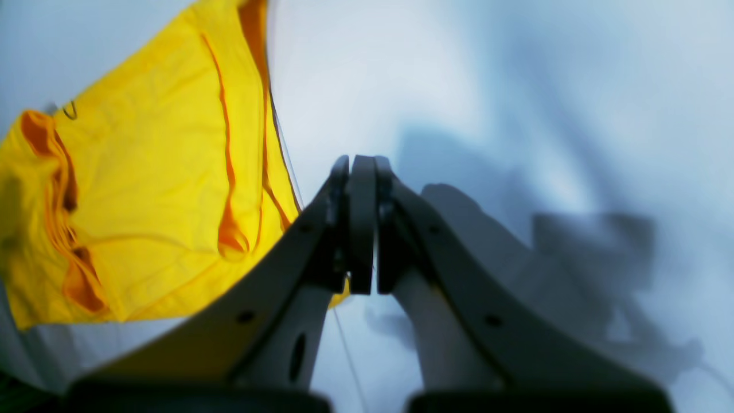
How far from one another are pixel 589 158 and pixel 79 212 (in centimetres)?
40.3

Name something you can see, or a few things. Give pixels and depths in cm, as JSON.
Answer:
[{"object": "T-shirt", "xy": [143, 189], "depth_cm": 25.1}]

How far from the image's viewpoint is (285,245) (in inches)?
3.07

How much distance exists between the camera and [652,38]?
0.125 m

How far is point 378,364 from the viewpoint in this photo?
0.209 meters

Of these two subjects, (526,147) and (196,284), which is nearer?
(526,147)

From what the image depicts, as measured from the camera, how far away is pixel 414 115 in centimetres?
16.6

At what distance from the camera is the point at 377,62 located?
0.169 meters

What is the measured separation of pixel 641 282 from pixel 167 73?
1.011 feet

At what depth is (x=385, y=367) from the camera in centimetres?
20.7

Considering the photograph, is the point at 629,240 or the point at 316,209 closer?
the point at 316,209

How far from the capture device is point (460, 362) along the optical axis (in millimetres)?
60

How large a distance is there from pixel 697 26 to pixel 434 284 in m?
0.154

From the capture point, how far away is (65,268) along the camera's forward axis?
31.4 centimetres

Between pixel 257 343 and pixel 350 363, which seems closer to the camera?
pixel 257 343

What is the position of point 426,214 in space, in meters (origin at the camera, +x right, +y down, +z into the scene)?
(0.017, 0.002, 0.089)

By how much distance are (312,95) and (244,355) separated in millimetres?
165

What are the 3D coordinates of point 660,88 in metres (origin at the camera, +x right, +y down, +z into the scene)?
(0.120, -0.049, 0.127)
